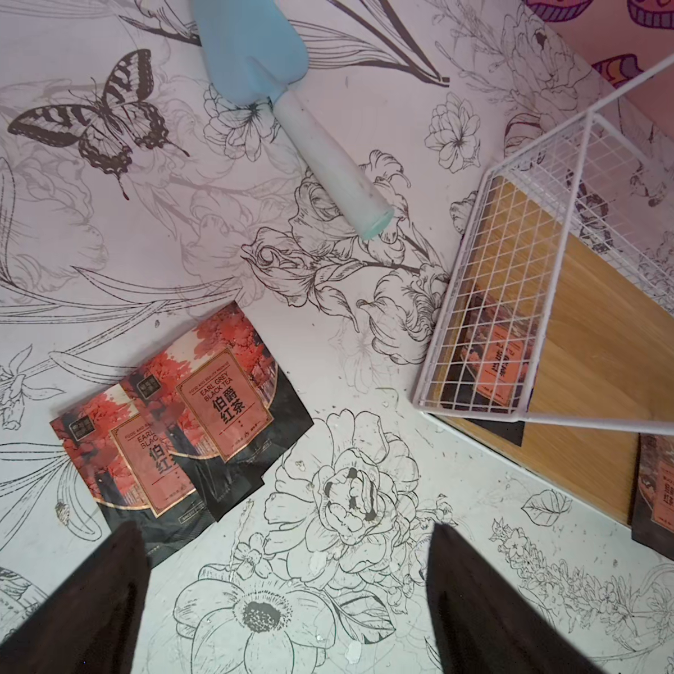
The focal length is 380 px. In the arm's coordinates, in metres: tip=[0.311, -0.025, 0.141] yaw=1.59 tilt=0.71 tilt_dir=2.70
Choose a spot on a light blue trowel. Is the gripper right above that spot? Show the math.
Light blue trowel: pixel (252, 45)
Going straight down, the gripper lands at: (212, 463)
Error right in the image ~ 0.020 m
Error up in the image ~ 0.246 m
Image right, in the arm's axes = (cos(yaw), sin(yaw)) = (cos(1.59), sin(1.59)) = (-0.019, 1.000)
Image up, in the arm's axes = (-sin(yaw), cos(yaw)) = (-1.000, -0.019)
Move = error right * image right + error up * image up = 0.020 * (-0.019, 1.000) + 0.246 * (-1.000, -0.019) = (-0.246, 0.015) m
New position = tip + move = (0.311, -0.025) + (-0.246, 0.015) = (0.065, -0.010) m
Distance to move = sqrt((-0.246)**2 + 0.015**2) = 0.246 m
Lined up (within 0.02 m)? 0.246 >= 0.02, so no
